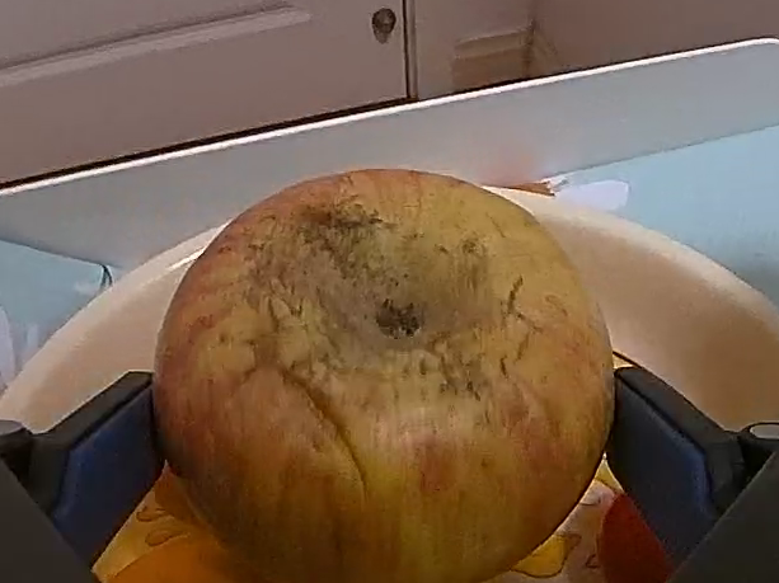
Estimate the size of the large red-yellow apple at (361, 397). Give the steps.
Actual span: about 6.3 cm
Edges: (189, 496), (577, 274)
Span in the image = sqrt((577 - 189)^2 + (496 - 274)^2) = 447 px
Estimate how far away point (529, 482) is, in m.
0.119
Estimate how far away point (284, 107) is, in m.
1.397
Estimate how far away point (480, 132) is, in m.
0.262
